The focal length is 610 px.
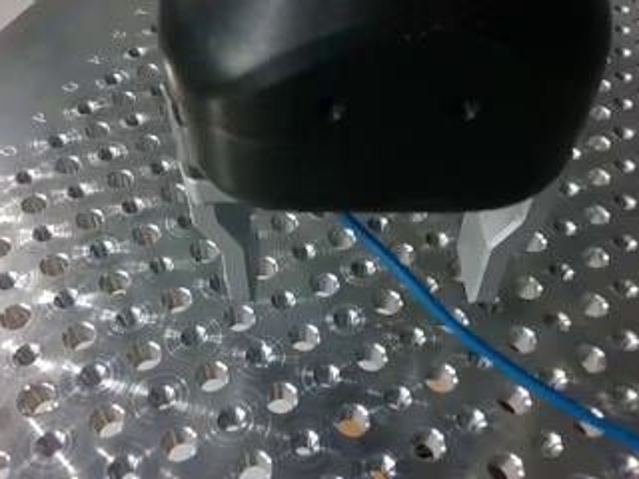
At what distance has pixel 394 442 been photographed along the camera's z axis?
15.7cm

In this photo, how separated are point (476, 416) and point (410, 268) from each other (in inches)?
2.00

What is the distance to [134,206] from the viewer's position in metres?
0.206

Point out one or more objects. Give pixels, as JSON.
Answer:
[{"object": "blue cable", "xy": [450, 324]}]

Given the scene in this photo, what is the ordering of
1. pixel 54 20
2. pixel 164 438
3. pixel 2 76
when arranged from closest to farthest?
1. pixel 164 438
2. pixel 2 76
3. pixel 54 20

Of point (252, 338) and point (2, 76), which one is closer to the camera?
point (252, 338)

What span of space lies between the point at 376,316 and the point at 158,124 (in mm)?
114

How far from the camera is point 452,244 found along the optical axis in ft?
0.659

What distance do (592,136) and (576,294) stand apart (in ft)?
0.265

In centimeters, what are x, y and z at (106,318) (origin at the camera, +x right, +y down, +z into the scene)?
(-6.2, 2.3, 17.6)

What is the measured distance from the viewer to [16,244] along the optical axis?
0.192 metres

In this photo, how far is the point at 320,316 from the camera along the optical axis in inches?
7.11

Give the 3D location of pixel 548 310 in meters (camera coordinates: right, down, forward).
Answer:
(0.070, 0.022, 0.186)

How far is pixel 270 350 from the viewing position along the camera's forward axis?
0.172 m

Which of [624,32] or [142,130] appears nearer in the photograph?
[142,130]

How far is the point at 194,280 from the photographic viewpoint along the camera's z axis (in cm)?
18.6

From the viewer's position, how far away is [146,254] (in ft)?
0.629

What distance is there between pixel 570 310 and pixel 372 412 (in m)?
0.072
